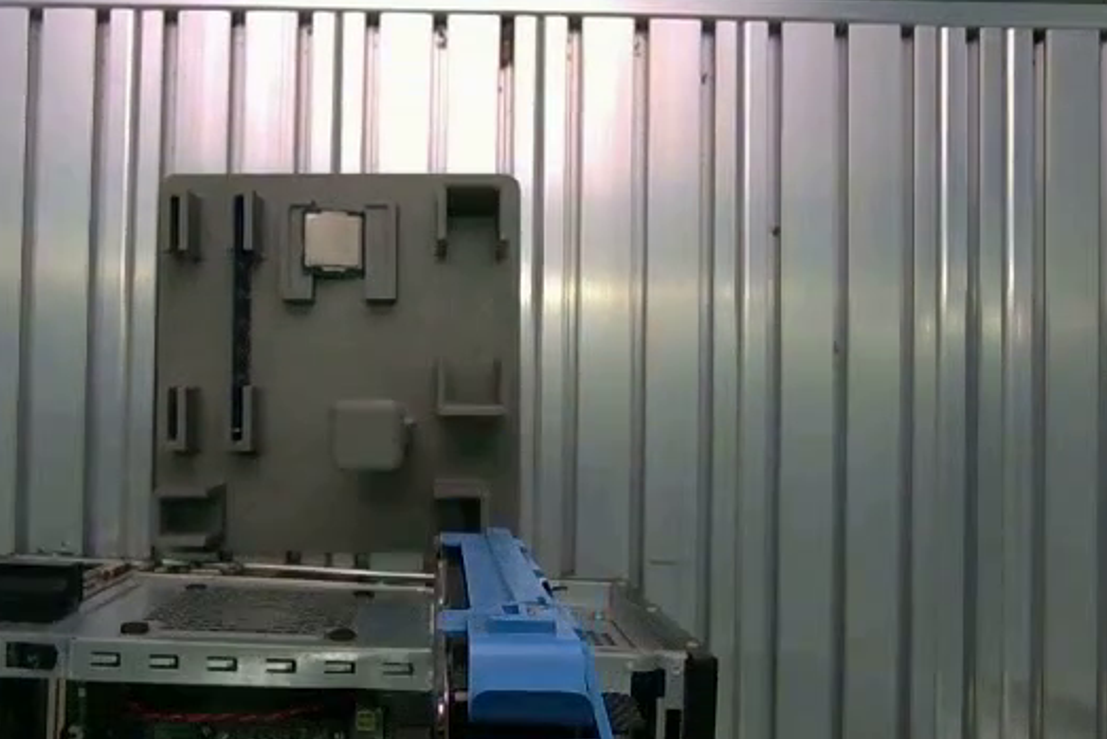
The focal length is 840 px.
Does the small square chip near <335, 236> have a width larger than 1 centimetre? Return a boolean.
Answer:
True
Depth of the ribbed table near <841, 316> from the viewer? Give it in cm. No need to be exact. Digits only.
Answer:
50
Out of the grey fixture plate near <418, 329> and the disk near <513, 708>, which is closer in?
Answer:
disk
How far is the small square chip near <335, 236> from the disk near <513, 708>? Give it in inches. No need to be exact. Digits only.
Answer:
15
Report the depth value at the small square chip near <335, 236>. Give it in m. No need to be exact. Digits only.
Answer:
0.48
